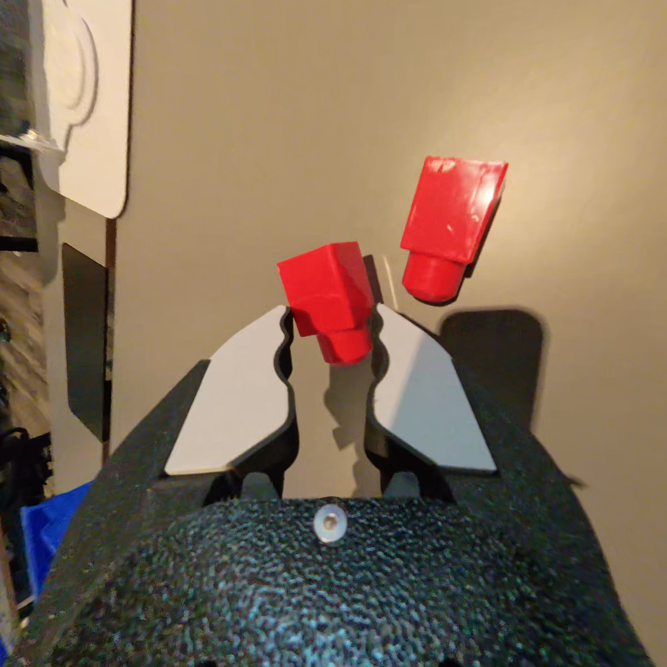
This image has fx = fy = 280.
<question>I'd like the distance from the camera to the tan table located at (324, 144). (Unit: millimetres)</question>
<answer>166 millimetres.</answer>
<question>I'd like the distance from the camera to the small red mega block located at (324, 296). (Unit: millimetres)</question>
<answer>126 millimetres.</answer>
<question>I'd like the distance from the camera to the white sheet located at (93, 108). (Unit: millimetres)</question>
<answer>253 millimetres.</answer>
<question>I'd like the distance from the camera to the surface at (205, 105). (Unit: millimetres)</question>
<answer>200 millimetres.</answer>
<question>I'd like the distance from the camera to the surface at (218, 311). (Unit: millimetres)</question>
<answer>235 millimetres.</answer>
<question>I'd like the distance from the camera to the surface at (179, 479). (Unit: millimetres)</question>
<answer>60 millimetres.</answer>
